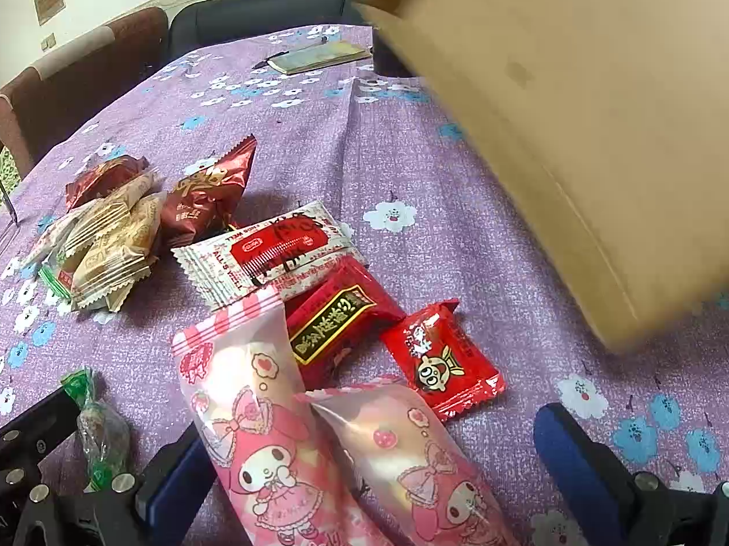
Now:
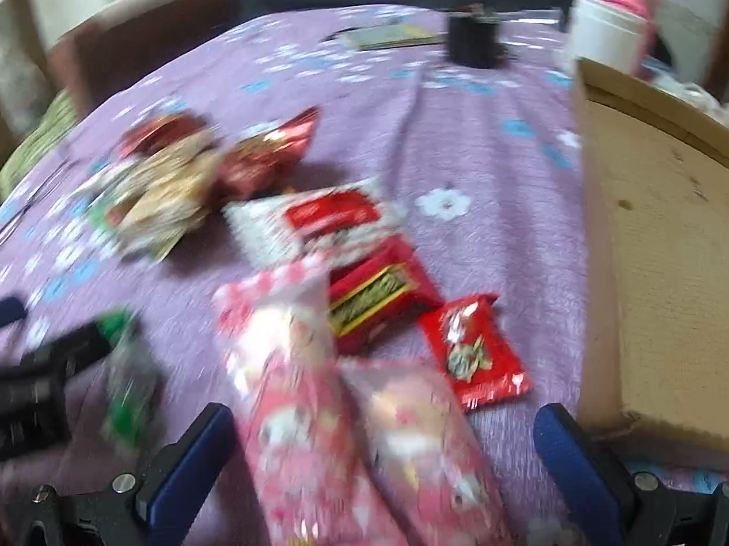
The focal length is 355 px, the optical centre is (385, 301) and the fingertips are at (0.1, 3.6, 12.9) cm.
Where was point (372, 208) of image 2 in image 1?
[319, 231]
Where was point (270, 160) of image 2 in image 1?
[212, 197]
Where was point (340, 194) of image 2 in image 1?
[285, 221]
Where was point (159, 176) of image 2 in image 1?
[104, 227]
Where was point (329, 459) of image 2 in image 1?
[316, 495]
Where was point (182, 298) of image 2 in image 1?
[142, 349]
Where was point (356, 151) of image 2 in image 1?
[297, 175]
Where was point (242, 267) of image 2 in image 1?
[197, 310]
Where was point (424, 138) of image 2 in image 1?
[363, 154]
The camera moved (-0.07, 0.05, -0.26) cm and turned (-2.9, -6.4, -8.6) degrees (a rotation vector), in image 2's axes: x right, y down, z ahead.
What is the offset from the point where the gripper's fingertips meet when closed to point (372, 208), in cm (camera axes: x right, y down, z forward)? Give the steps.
In image 1: (319, 231)
Lens distortion: small
With the camera's turn undone = (319, 231) rotated by (2.9, 6.4, 8.6) degrees = (371, 207)
Disparity in x = 371 - 372 = -1 px, too small to triangulate
Depth by eye: about 14.6 cm
Right of the camera = (x - centre x) * depth / focal length = (372 - 385) * 14.6 / 355 = -0.5 cm
Down from the camera = (y - centre y) * depth / focal length = (208 - 301) * 14.6 / 355 = -3.8 cm
Offset = (right, down, depth) - fingertips = (-0.5, -3.8, 14.6) - (0.1, 3.6, 12.9) = (-0.6, -7.4, 1.7) cm
Would closing now pinch that exact spot? no
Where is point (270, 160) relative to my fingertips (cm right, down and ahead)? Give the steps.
In image 1: (212, 197)
Lens distortion: too large to triangulate
Depth by eye: about 14.9 cm
Right of the camera: about -5.3 cm
Down from the camera: about -6.5 cm
Offset = (right, down, depth) - fingertips = (-5.3, -6.5, 14.9) - (0.1, 3.6, 12.9) = (-5.4, -10.1, 2.0) cm
Would closing now pinch that exact spot? no
